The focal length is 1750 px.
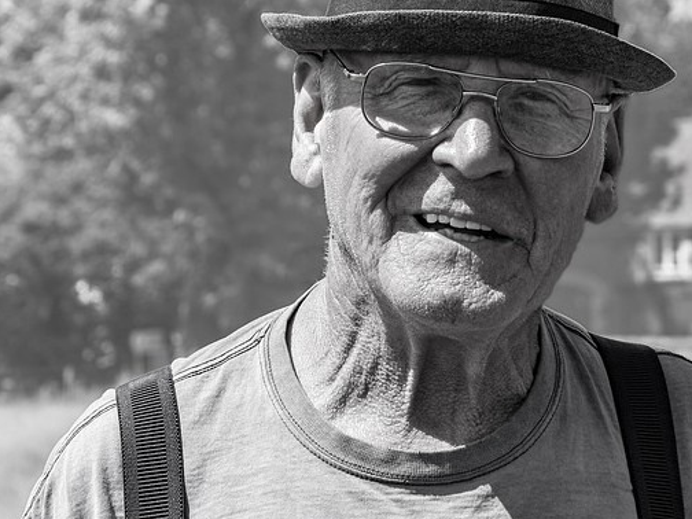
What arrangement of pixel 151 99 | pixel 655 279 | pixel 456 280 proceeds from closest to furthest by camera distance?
pixel 456 280
pixel 151 99
pixel 655 279

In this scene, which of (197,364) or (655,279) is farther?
(655,279)

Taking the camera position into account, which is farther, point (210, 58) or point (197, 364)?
point (210, 58)

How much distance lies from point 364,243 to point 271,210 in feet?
114

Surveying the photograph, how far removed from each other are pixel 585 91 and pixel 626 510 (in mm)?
609

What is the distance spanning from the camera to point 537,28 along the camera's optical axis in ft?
7.94

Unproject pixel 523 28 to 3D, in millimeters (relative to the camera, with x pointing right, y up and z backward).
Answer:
(246, 321, -2411)

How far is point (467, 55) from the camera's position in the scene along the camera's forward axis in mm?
2465

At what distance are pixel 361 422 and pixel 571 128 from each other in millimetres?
525

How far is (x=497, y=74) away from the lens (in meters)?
2.48

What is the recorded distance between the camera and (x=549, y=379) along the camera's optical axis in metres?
2.59

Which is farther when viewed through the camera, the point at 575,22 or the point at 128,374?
the point at 128,374

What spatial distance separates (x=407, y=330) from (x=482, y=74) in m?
0.39

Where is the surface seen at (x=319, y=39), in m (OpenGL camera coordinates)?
(-0.04, 0.32, -2.51)

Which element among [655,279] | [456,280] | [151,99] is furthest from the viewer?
[655,279]

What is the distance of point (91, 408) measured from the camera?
2.59m

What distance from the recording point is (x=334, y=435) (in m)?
2.50

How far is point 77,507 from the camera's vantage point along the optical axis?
250 centimetres

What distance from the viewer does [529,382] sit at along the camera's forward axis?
8.52 ft

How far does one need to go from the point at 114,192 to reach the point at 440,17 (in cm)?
3640

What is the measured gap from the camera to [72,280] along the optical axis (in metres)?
41.5

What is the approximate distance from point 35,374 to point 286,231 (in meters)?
7.64

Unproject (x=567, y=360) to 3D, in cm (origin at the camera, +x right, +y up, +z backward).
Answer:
(34, -15, -266)
